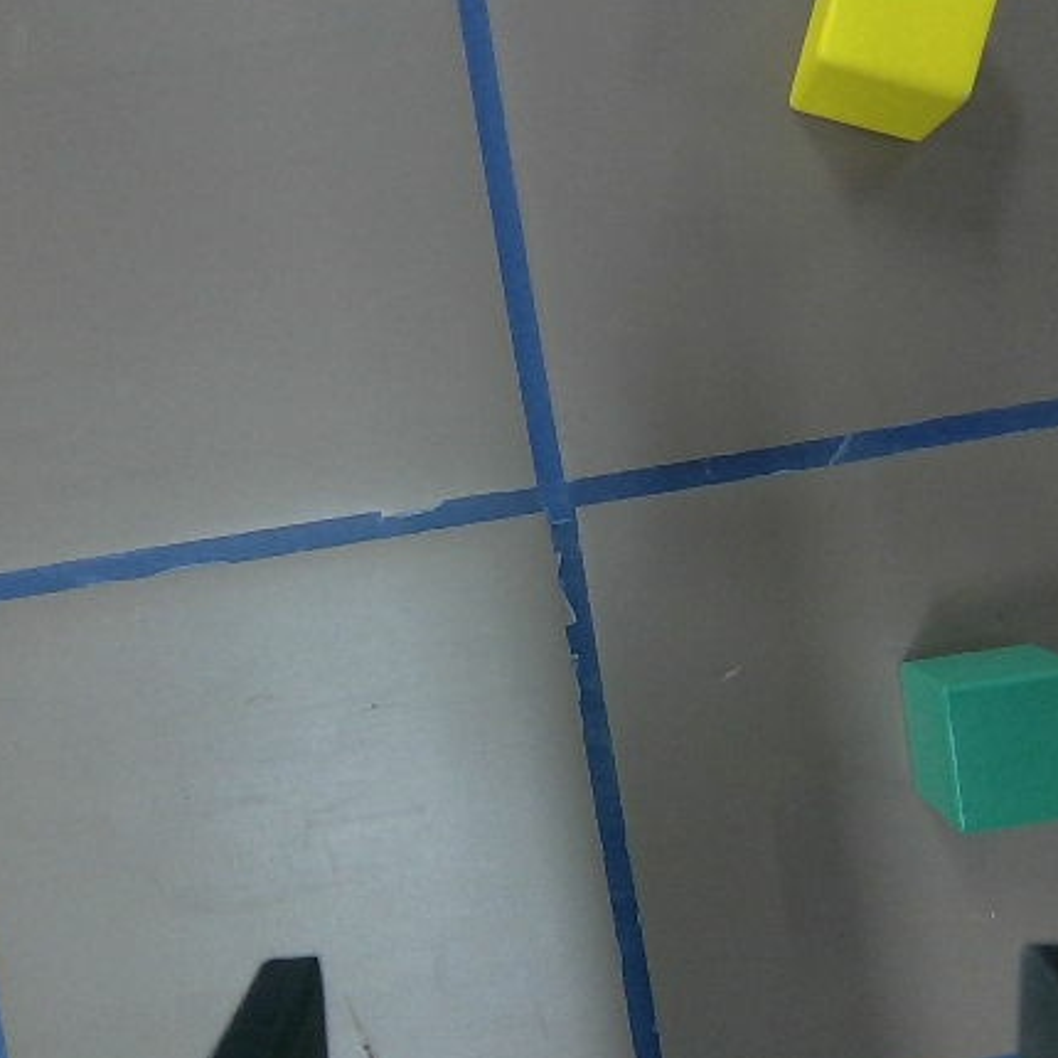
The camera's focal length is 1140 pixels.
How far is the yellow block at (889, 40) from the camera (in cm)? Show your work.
True span: about 5.3 cm
Endpoints: (810, 20), (979, 64)
Apparent span = sqrt((979 - 810)^2 + (64 - 20)^2) = 175 px
Distance from the camera = focal length * true span / apparent span = 1140 * 5.3 / 175 = 34.5 cm
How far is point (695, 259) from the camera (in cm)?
39.8
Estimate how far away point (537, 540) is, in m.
0.406
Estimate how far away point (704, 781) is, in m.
0.414
